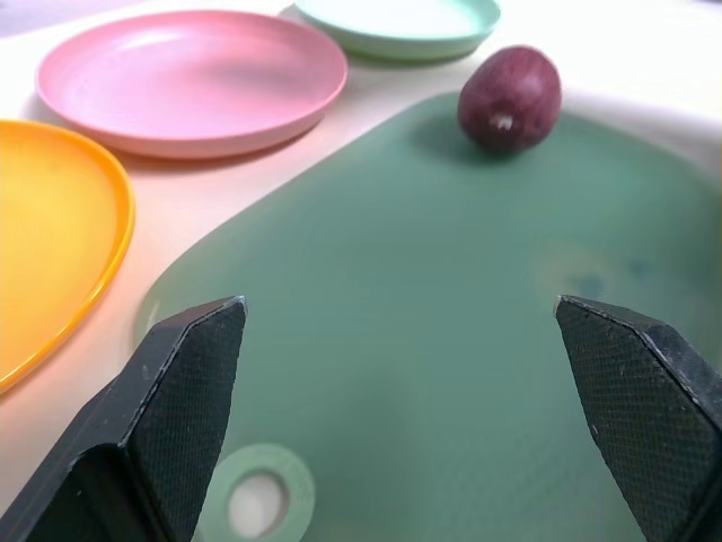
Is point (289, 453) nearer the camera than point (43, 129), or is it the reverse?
point (289, 453)
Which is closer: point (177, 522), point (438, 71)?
point (177, 522)
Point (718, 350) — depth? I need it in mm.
approx. 180 mm
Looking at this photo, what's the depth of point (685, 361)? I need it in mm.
approx. 66 mm
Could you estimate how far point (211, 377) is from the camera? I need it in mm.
approx. 82 mm
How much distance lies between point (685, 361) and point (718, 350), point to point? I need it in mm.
approx. 151 mm
